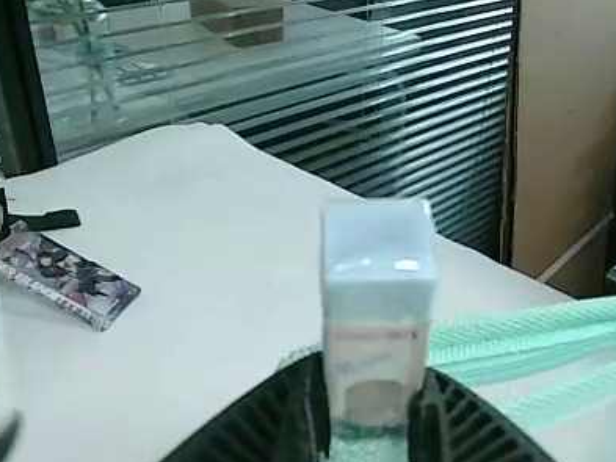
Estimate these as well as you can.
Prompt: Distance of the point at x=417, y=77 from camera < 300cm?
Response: Yes

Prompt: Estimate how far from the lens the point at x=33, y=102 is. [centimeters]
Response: Roughly 68.7cm

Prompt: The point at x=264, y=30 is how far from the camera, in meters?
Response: Roughly 0.855m

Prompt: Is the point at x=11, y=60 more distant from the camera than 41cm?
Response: Yes

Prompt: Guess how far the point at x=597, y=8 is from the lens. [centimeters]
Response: Roughly 111.7cm

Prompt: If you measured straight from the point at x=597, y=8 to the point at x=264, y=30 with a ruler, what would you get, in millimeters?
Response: Roughly 592mm

